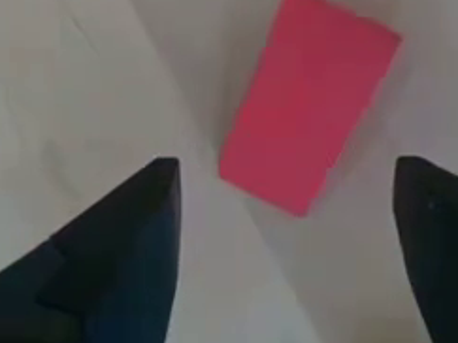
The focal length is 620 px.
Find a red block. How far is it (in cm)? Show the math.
Location: (310, 98)
Endpoints: (255, 194), (346, 10)
Apparent size = √((346 - 255)² + (194 - 10)²) = 205 px
Actual size ≈ 5.9 cm
Depth = focal length · actual size / apparent size = 620 · 5.9 / 205 = 17.8 cm
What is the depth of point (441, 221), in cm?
8.6
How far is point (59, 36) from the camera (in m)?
0.19
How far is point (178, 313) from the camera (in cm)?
19.4
